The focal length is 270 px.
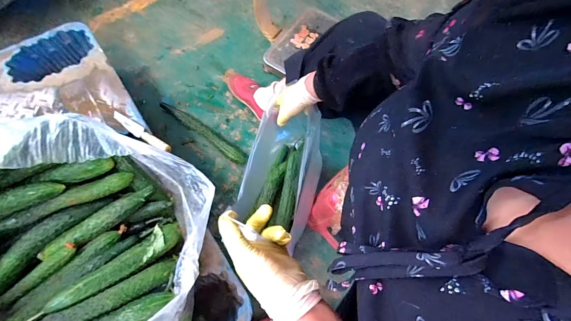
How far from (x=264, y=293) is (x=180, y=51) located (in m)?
0.966

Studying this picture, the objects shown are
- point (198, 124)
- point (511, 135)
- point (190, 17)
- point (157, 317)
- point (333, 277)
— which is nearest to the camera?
point (511, 135)

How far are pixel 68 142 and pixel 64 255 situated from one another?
0.199 m

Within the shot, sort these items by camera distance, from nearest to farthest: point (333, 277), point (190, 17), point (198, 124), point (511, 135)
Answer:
point (511, 135) → point (333, 277) → point (198, 124) → point (190, 17)

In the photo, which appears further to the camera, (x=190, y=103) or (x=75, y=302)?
(x=190, y=103)

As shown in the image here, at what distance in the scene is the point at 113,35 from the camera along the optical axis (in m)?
1.005

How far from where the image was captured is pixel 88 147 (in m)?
0.482

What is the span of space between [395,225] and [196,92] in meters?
0.879

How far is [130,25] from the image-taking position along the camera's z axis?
103.9 cm

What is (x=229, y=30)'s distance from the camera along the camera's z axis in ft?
3.521

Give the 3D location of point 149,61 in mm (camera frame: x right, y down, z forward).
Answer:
(-486, -357, 982)

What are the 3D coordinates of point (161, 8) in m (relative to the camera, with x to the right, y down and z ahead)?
(-0.481, -0.593, 1.067)

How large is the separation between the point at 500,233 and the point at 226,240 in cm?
25.2

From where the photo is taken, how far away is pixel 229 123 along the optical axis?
90.7 centimetres

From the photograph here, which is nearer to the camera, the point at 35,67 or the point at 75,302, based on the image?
the point at 75,302

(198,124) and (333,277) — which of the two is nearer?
(333,277)

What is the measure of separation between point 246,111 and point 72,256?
0.600m

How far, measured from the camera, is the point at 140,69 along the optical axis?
0.961 m

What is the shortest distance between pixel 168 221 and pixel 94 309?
188 millimetres

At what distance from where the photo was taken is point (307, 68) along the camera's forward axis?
0.635m

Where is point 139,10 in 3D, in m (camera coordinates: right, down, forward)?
(-0.570, -0.587, 1.071)

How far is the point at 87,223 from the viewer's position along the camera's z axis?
50.7cm

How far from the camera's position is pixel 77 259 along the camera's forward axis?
1.628ft
